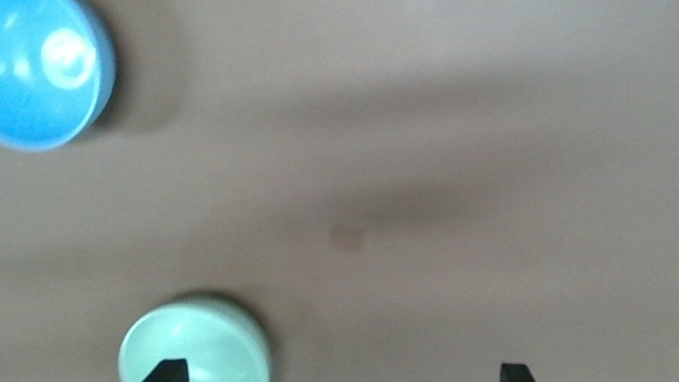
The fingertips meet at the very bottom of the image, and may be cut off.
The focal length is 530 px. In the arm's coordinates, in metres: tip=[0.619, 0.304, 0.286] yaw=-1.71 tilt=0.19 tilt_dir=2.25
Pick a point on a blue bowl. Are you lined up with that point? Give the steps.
Blue bowl: pixel (27, 48)
Going straight down, the gripper lands at: (411, 165)
Error right in the picture ≈ -0.305 m
Error up in the picture ≈ 0.101 m
Picture right, in the arm's axes = (cos(yaw), sin(yaw)) = (cos(-1.71), sin(-1.71)) = (-0.139, -0.990)
Picture up, in the arm's axes = (-sin(yaw), cos(yaw)) = (0.990, -0.139)
Move = error right × picture right + error up × picture up = -0.305 × (-0.139, -0.990) + 0.101 × (0.990, -0.139) = (0.142, 0.288) m
Target = tip + move = (0.619, 0.304) + (0.142, 0.288) = (0.761, 0.592) m
Distance to move = √(0.142² + 0.288²) = 0.321 m
Lined up (within 0.02 m)? 0.321 ≥ 0.02, so no
